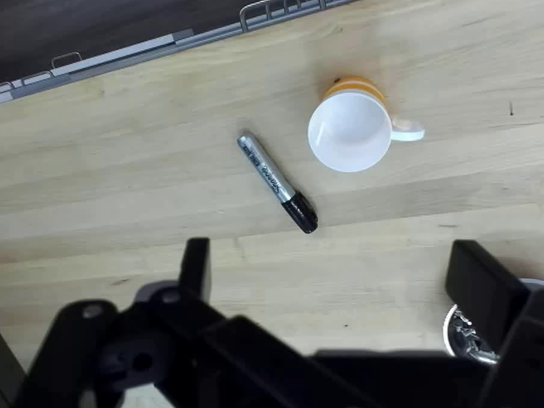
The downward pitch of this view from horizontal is 60 degrees.
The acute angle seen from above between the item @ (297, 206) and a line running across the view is 51 degrees.
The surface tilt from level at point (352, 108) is 12 degrees.
